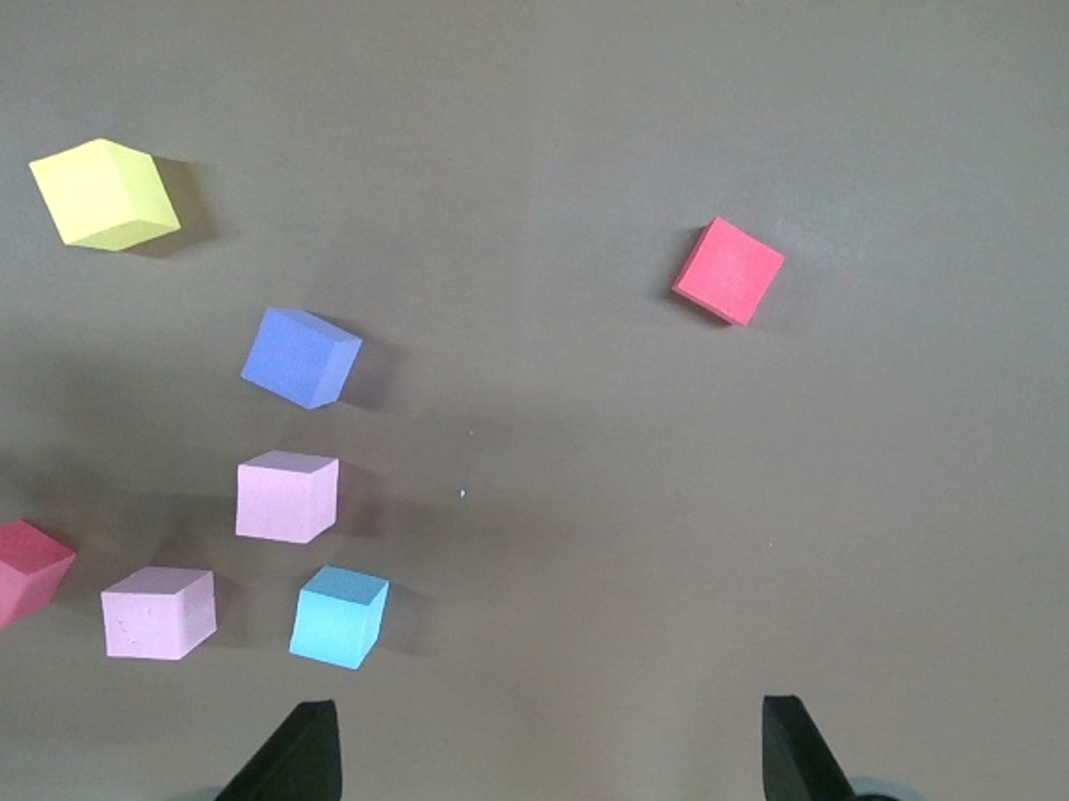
Prompt: Which has the shorter real-world length, the yellow block @ [101, 186] or the pink matte foam cube @ [729, 270]?
Response: pink matte foam cube

Prompt: Toward which side of the frame must the pink matte foam cube @ [729, 270] be moved to get to the yellow block @ [101, 186]? Say left or right.
Response: left

Prompt: For the light blue block @ [341, 603] to end up at the pink block @ [158, 614], does it shift right or left?
Response: left

Prompt: Does the light blue block @ [341, 603] measure more than 39 millimetres in width? Write 1 for yes and 0 for no.
Response: 1

Prompt: On screen, must the light blue block @ [341, 603] move down or up to reach the pink matte foam cube @ [729, 270]?
Response: up

